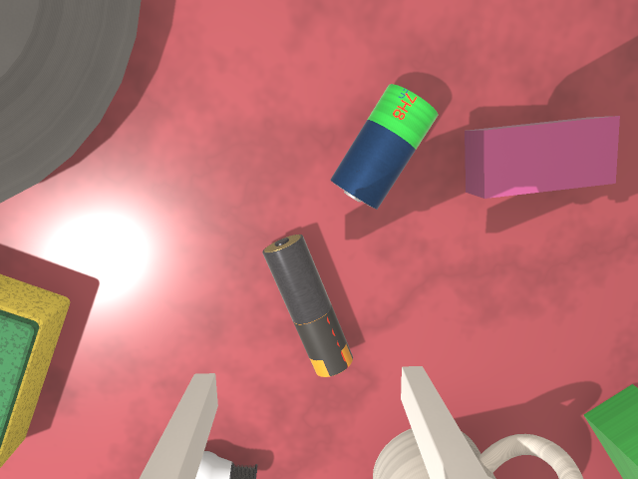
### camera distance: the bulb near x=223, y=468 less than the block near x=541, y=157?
no

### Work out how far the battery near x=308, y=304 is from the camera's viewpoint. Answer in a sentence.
From the lens, the battery near x=308, y=304 is about 0.208 m away.

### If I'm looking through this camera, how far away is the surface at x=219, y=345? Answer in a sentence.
The camera is separated from the surface at x=219, y=345 by 0.232 m.

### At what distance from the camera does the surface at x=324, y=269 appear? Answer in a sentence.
The distance from the camera to the surface at x=324, y=269 is 0.227 m.

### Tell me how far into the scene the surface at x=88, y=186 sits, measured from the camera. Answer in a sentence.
The image puts the surface at x=88, y=186 at a depth of 0.208 m.

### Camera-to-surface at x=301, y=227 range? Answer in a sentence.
In camera coordinates, the surface at x=301, y=227 has a depth of 0.221 m.

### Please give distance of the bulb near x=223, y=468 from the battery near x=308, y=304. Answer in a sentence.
The distance separating the bulb near x=223, y=468 and the battery near x=308, y=304 is roughly 0.104 m.

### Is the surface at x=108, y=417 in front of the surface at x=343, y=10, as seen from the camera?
no

